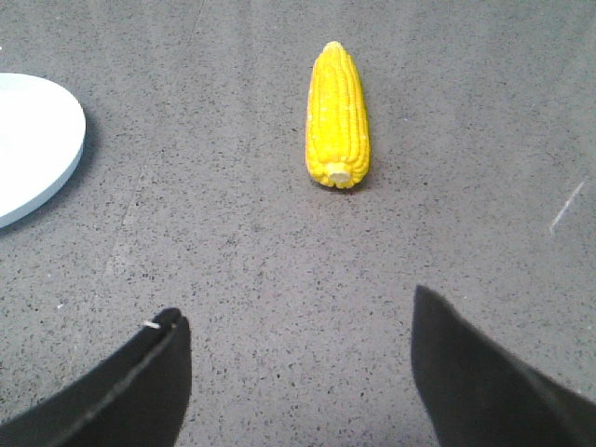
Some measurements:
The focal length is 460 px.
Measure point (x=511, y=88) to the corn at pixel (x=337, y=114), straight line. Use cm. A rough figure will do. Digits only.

22

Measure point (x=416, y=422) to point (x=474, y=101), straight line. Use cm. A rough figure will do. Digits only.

31

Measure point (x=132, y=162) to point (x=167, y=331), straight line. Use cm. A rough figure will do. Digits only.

32

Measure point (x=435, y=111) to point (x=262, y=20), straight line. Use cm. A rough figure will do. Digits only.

23

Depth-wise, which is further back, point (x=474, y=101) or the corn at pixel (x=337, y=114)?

point (x=474, y=101)

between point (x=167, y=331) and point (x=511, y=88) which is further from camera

point (x=511, y=88)

